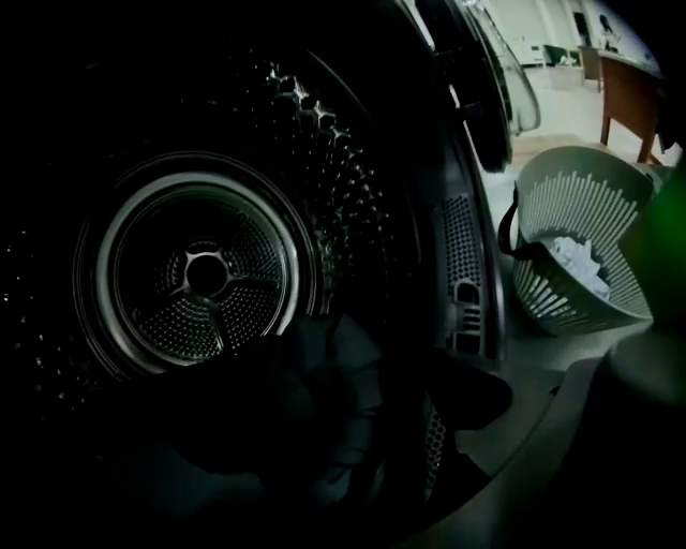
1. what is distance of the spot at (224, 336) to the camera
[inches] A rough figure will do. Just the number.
12
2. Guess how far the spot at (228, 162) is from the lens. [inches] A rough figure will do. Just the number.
12
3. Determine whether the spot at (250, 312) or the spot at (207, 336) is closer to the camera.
spot at (207, 336)
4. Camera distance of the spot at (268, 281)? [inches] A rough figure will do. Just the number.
16
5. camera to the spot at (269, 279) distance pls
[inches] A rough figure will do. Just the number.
16
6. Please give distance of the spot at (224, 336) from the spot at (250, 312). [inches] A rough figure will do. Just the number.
3
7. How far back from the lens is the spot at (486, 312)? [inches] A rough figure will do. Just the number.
5
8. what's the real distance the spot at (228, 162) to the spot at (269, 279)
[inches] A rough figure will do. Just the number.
13
